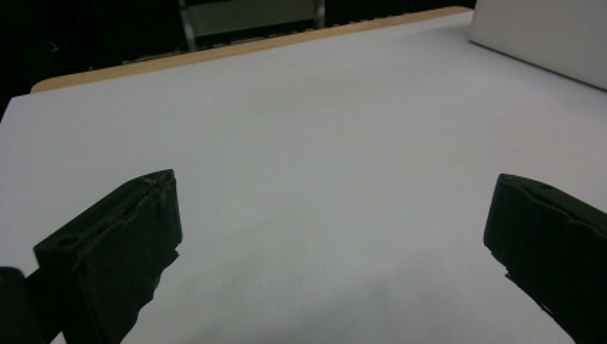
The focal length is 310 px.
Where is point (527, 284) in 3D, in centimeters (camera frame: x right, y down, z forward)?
(5.5, 2.8, 7.6)

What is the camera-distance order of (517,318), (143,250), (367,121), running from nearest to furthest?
(143,250)
(517,318)
(367,121)

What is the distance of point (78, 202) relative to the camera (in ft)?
0.716

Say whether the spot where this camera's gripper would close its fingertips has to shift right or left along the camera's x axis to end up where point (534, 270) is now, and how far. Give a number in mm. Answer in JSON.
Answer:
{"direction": "right", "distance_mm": 45}

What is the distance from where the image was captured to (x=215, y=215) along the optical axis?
20.9 cm

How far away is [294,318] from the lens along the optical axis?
0.517 ft

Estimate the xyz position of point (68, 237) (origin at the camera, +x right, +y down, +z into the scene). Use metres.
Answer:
(-0.044, 0.012, 0.058)

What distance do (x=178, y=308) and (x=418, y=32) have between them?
1.665 feet

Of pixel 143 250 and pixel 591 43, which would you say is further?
pixel 591 43

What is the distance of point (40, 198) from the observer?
0.222m

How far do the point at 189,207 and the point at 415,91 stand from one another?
26.4cm

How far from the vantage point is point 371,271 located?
17.7cm

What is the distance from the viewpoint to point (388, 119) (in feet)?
0.977

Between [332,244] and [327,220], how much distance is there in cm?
1.9

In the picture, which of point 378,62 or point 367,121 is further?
point 378,62

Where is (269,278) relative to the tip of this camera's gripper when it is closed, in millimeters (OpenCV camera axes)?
(-28, 52, 61)

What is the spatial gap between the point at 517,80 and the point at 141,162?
40.7 cm

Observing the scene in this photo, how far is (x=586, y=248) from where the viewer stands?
0.201 ft

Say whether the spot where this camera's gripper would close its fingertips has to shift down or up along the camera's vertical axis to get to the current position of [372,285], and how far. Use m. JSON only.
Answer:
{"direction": "down", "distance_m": 0.055}

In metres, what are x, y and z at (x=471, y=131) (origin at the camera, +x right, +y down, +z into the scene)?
(0.154, -0.038, 0.283)

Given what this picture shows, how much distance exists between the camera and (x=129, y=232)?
2.65 inches

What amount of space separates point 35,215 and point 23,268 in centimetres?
4.6

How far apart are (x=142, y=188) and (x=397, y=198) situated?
0.179 metres

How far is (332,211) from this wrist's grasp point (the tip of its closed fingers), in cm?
10.0

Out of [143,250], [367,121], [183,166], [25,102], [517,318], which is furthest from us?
[25,102]

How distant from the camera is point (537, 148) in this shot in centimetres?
26.3
